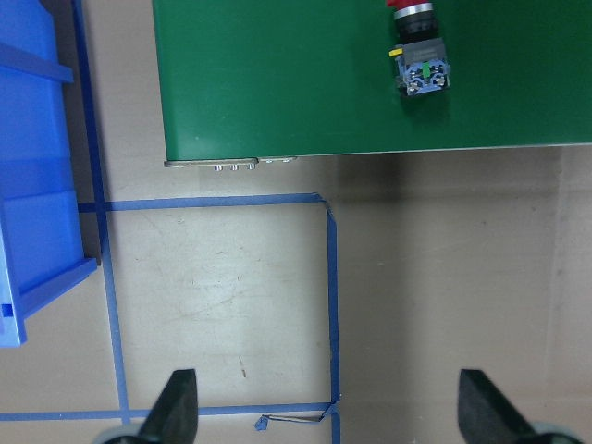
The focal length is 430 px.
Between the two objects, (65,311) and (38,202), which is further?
(65,311)

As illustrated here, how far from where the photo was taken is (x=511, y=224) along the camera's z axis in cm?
45.2

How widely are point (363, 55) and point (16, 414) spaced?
0.535 metres

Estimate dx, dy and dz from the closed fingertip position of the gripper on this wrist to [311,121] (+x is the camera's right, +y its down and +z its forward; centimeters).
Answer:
(-0.2, -14.4, 20.4)

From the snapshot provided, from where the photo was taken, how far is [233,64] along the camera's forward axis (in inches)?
14.07

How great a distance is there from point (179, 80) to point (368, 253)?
0.822 feet

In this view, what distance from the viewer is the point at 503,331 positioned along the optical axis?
1.553 ft

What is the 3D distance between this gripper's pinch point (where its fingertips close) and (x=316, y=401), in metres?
0.356

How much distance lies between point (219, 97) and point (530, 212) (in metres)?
0.336

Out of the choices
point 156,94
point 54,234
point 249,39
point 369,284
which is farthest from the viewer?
point 369,284

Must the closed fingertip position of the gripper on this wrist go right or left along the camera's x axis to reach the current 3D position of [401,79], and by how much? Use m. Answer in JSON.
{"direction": "right", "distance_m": 0.072}

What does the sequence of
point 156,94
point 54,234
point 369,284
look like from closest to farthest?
point 54,234 → point 156,94 → point 369,284

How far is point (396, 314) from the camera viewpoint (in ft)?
1.538

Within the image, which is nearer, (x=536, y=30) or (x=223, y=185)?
(x=536, y=30)

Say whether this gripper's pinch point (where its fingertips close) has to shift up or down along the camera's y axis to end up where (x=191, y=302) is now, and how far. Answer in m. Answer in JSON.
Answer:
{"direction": "down", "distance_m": 0.028}

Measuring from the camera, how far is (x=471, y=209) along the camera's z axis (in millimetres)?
449

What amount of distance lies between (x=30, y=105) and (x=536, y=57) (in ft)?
1.417

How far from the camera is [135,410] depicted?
48.6 cm

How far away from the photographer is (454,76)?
0.359 meters

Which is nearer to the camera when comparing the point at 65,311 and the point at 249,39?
the point at 249,39

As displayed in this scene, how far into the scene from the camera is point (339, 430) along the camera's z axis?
1.614 feet

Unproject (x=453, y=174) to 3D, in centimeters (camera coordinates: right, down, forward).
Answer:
(16.0, -5.1, 44.2)

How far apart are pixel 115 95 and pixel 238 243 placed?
192 millimetres

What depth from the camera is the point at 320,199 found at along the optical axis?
446mm

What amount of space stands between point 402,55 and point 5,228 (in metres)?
0.329

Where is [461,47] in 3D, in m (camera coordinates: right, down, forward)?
(0.135, -0.146, 0.356)

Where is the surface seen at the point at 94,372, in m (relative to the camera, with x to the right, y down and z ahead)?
(-0.227, 0.166, 0.478)
